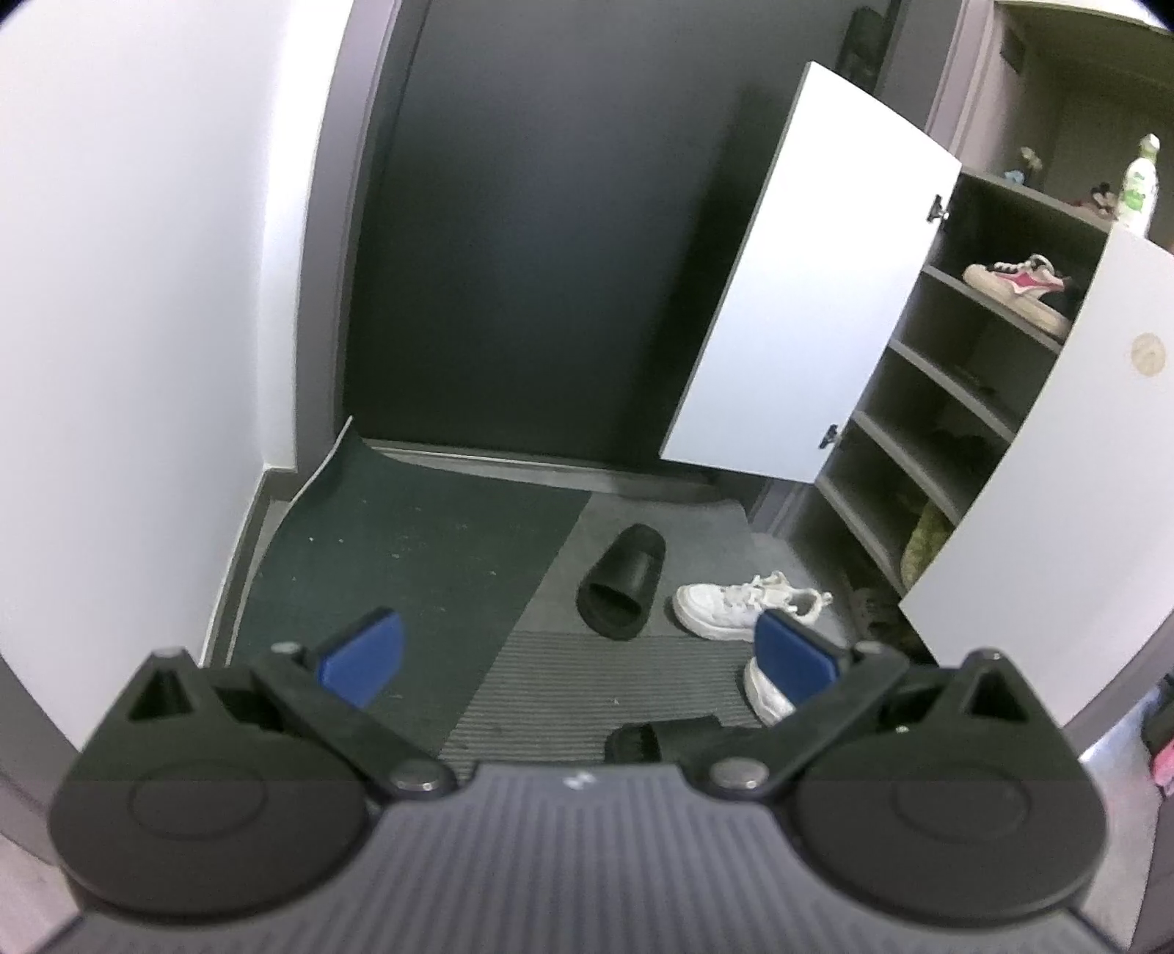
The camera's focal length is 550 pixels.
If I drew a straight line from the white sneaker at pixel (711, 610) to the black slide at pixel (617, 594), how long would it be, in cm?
approximately 16.2 centimeters
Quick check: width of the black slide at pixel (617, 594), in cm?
approximately 11.6 centimeters
